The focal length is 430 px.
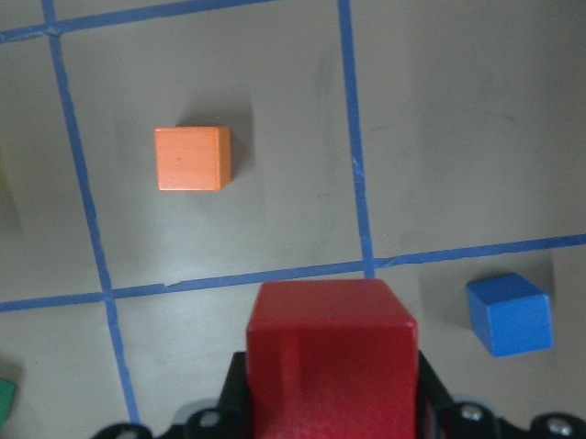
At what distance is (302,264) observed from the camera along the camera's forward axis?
39.3 centimetres

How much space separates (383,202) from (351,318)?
259 mm

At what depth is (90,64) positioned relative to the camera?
36.3 cm

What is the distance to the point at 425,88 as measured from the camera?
358mm

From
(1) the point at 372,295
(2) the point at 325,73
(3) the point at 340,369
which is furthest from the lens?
(2) the point at 325,73

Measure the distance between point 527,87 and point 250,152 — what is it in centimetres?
24.0

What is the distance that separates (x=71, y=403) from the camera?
0.432 metres

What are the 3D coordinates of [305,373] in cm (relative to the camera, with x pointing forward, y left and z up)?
(13.0, -0.4, -4.7)

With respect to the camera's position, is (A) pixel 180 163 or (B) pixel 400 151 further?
(B) pixel 400 151

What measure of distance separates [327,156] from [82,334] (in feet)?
0.957

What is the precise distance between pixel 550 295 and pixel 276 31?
1.111 ft

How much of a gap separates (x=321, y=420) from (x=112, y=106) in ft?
1.087

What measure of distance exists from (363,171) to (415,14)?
0.133 meters

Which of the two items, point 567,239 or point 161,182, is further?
point 567,239

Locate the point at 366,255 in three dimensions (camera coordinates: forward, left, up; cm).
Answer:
(38.9, -6.7, -3.3)

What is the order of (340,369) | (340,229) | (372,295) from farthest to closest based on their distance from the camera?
1. (340,229)
2. (372,295)
3. (340,369)

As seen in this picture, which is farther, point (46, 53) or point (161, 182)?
point (46, 53)

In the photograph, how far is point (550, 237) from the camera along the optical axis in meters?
0.380

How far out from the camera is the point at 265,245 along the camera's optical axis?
39.1 centimetres

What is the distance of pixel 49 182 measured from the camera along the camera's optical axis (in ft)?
1.266

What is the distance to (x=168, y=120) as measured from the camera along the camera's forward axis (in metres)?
0.371

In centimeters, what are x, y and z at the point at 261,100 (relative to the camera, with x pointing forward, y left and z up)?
(36.4, 2.7, 10.1)

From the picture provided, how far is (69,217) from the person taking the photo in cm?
39.2
